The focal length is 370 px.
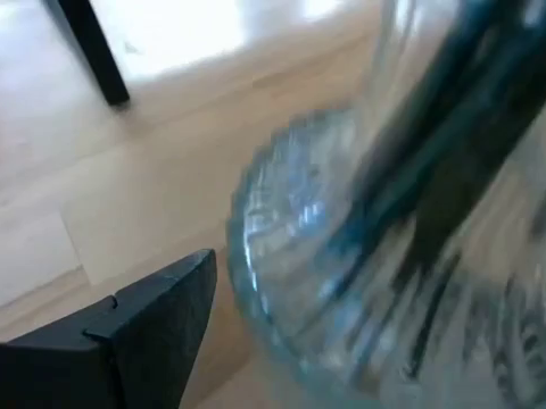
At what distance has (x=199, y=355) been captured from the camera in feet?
0.42

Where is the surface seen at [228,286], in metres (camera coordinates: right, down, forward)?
(-0.017, 0.031, 0.142)

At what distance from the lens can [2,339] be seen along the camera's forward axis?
13.4cm

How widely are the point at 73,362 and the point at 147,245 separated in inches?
4.02

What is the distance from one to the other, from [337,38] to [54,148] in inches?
6.84

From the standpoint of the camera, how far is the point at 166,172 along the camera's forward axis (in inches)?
6.87

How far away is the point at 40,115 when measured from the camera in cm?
19.7

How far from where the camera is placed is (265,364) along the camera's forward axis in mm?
126

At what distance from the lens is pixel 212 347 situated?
0.13m

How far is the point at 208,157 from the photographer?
0.588 ft

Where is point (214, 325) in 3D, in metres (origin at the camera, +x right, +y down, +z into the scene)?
(-0.021, 0.043, 0.134)

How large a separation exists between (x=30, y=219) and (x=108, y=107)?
0.07 metres

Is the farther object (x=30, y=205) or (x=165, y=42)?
(x=165, y=42)

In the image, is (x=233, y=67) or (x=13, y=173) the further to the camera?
(x=233, y=67)

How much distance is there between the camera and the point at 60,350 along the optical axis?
0.169 feet

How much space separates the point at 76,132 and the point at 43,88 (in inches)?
1.66

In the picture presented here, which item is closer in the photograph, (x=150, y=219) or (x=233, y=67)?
(x=150, y=219)

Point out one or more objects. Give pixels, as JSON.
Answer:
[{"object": "clear ribbed glass vase", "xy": [421, 261]}]
